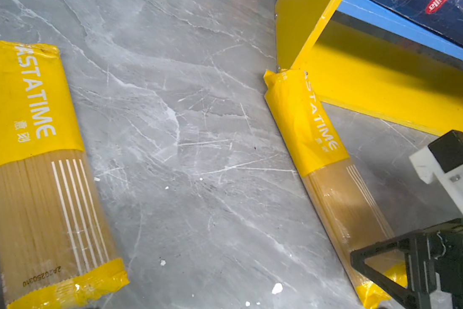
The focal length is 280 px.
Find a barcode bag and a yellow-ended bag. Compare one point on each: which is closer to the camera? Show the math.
Barcode bag: at (62, 267), depth ≈ 21.8 cm
Yellow-ended bag: at (348, 212), depth ≈ 33.6 cm
Comparison: 21.8 < 33.6
Closer to the camera: barcode bag
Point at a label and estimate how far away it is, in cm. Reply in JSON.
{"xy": [25, 121], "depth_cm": 26.1}
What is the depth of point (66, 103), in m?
0.289
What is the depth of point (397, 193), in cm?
41.2
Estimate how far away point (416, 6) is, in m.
0.322
